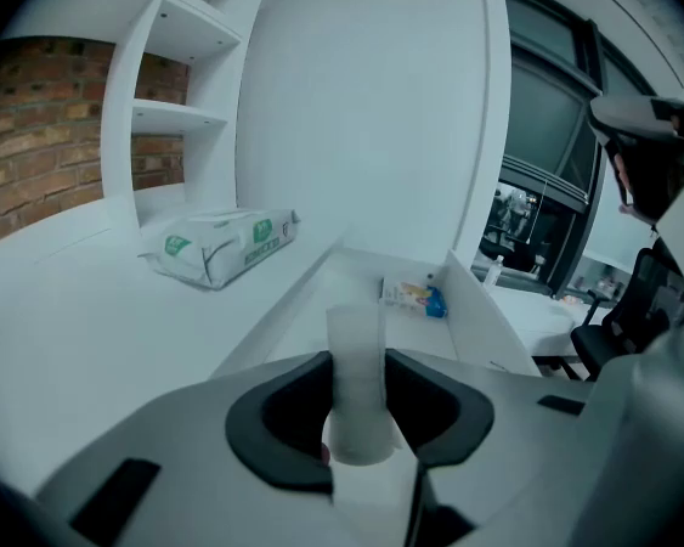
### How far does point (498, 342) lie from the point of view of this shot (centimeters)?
16.6 centimeters.

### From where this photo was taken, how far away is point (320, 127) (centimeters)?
57.4 centimeters.

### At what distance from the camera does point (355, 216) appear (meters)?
0.704 meters.

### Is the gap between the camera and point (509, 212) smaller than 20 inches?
No.

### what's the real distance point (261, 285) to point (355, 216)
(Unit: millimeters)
599 millimeters.

